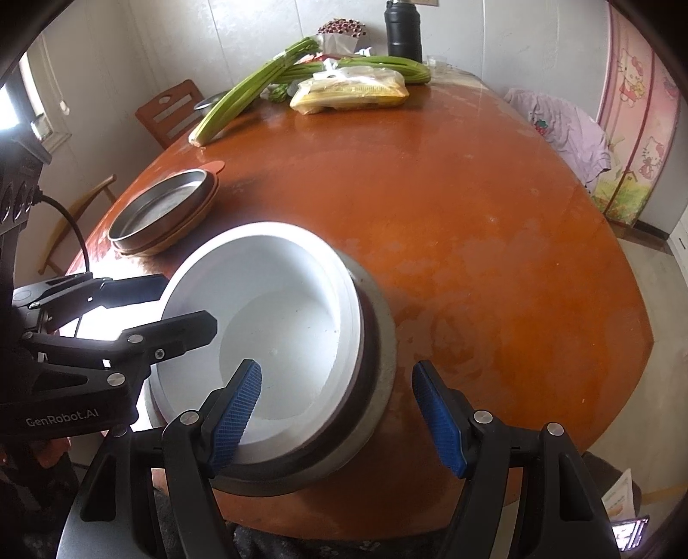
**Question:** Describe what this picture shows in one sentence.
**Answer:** Black gripper jaws are positioned around a white bowl on a shiny orange-brown table, with shallow metal dishes to the left and long green vegetables, a plastic-wrapped package and a black bottle at the back.

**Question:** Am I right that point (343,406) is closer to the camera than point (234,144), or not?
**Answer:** Yep

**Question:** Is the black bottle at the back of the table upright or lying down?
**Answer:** The black bottle is standing upright.

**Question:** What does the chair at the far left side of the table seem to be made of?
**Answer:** Wood

